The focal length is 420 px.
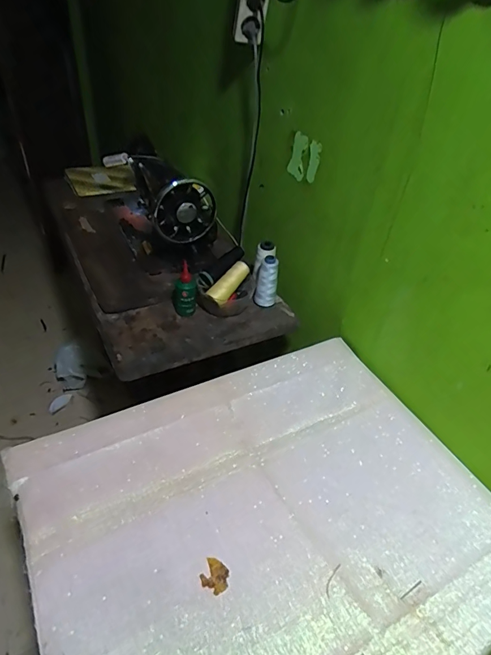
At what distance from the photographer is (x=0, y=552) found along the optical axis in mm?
1169

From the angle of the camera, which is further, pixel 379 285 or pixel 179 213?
pixel 179 213

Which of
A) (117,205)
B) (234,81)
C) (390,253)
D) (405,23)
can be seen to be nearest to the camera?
(405,23)

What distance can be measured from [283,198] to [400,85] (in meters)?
0.35

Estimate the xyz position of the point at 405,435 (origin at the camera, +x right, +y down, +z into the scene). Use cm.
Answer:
(25.7, 17.4, 67.8)

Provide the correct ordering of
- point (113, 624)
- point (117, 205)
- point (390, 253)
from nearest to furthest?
point (113, 624)
point (390, 253)
point (117, 205)

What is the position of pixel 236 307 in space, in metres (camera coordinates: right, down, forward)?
(-0.018, -0.042, 0.873)

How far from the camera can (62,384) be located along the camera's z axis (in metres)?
1.56

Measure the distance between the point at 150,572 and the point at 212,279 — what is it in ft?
1.73

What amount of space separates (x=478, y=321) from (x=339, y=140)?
14.88 inches

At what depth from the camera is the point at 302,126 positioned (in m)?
0.79

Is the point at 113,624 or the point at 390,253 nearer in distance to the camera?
the point at 113,624

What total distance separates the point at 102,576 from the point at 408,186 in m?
0.66

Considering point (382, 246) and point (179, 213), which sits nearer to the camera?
point (382, 246)

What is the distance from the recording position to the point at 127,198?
46.38 inches

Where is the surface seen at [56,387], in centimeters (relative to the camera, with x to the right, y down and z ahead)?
(-69.6, 22.0, 155.5)

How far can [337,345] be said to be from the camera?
0.82m

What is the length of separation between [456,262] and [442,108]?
0.644ft

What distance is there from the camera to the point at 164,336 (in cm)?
83.2

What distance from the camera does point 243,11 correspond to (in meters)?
0.74

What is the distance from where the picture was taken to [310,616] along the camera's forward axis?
48.9 cm

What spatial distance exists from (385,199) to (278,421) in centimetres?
39.0

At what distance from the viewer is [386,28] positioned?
573 mm
